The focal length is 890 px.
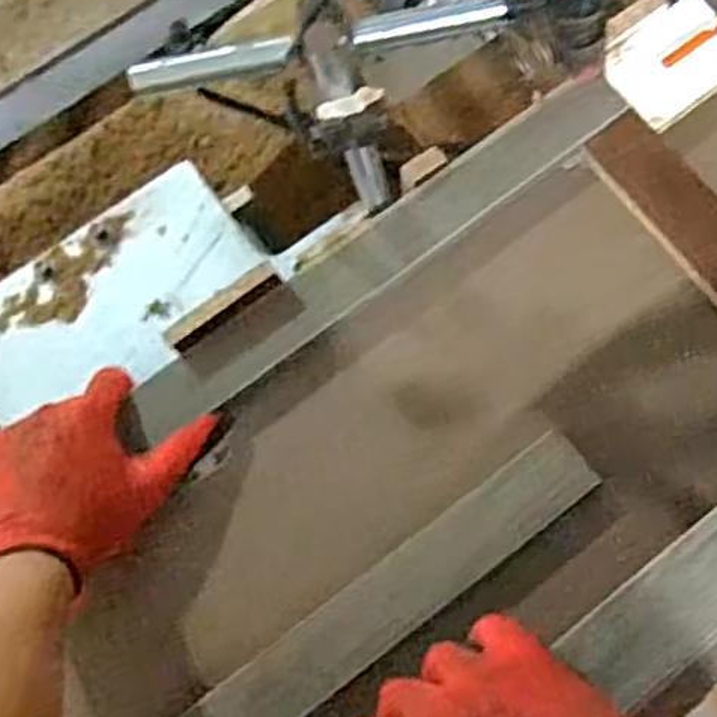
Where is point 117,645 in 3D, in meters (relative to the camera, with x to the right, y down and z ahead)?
(-0.135, 0.168, 0.556)

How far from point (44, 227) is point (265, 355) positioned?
471 millimetres

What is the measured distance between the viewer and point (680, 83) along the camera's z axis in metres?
0.616

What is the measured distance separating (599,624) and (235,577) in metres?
0.255

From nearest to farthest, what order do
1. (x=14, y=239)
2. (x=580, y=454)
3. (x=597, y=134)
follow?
(x=580, y=454) < (x=597, y=134) < (x=14, y=239)

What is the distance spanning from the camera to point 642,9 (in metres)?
0.633

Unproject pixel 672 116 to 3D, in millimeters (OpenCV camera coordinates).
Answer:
(228, -175, 613)

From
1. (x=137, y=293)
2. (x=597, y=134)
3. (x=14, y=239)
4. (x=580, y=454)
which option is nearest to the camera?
(x=580, y=454)

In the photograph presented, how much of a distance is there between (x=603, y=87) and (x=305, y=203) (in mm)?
385

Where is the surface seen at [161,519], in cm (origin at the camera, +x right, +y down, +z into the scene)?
(-11.7, 10.0, 58.5)

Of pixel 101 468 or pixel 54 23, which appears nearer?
pixel 101 468

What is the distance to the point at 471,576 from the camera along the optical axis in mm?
558

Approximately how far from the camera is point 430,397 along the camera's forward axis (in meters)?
0.601

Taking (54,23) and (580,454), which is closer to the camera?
(580,454)

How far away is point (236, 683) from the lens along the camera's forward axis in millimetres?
552

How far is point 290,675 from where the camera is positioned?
556 mm

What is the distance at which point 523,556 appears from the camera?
0.554 meters

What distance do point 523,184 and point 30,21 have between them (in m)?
0.417

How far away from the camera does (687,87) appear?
616 mm

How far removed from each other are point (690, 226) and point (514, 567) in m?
0.262

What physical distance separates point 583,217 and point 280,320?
0.223 meters

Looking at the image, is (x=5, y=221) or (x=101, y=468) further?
(x=5, y=221)

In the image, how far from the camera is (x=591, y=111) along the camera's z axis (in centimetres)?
61.1
